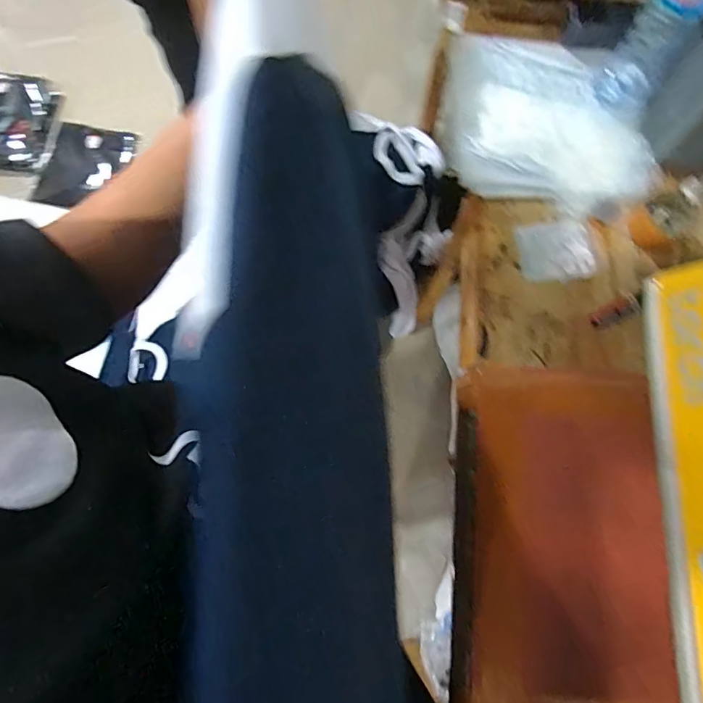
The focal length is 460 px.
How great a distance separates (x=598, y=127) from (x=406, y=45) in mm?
1501

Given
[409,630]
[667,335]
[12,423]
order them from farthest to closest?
[409,630], [667,335], [12,423]

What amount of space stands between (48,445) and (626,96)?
0.960m

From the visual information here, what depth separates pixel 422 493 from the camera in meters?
1.410

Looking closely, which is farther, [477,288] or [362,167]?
[362,167]

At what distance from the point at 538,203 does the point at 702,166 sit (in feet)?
0.764

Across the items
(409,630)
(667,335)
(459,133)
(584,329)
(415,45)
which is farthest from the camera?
(415,45)

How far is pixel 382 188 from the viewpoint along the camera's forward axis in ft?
3.503

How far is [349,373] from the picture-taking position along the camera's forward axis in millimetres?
1216

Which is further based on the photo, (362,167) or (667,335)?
(362,167)

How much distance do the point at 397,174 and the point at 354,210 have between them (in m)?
0.133

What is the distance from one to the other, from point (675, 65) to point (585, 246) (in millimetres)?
281

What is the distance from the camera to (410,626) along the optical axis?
103.8cm

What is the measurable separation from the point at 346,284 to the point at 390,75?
143.1cm

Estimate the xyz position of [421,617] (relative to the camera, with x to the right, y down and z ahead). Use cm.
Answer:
(16.0, 60.9, 105.9)

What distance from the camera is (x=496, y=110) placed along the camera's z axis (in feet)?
2.544

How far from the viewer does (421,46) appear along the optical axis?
1921mm

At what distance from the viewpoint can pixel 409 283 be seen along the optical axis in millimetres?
1147

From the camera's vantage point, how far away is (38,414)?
19.7 centimetres

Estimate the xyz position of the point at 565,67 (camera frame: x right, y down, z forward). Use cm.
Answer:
(37.6, -49.9, 81.4)

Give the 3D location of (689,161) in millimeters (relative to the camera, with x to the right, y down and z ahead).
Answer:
(514, -289, 705)

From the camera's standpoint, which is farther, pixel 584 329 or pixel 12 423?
pixel 584 329

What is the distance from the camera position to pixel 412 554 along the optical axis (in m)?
1.340
